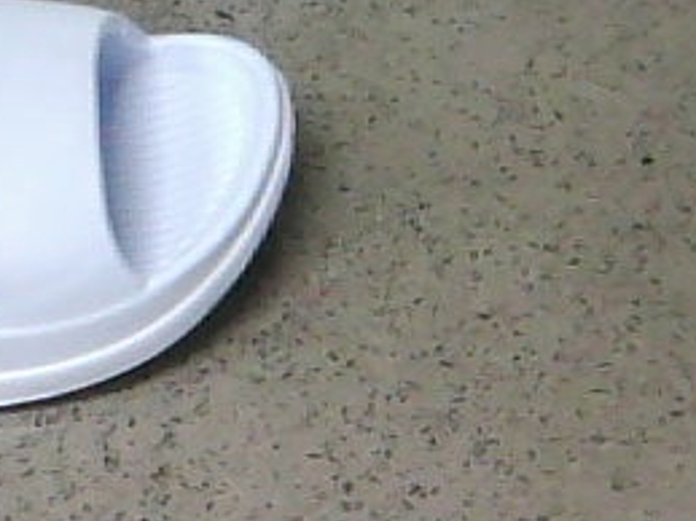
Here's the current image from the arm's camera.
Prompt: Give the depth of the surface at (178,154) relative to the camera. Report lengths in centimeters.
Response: Depth: 32.1 cm.

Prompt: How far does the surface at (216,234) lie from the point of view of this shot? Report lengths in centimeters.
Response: Its depth is about 29.9 cm.

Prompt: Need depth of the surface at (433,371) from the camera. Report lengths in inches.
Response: Looks like 12.3 in.

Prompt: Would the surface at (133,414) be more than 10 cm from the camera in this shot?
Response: Yes.

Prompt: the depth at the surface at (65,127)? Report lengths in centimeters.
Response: About 29.2 cm from the camera.

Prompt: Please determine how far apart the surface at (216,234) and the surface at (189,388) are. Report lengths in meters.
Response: Roughly 0.036 m in a straight line.

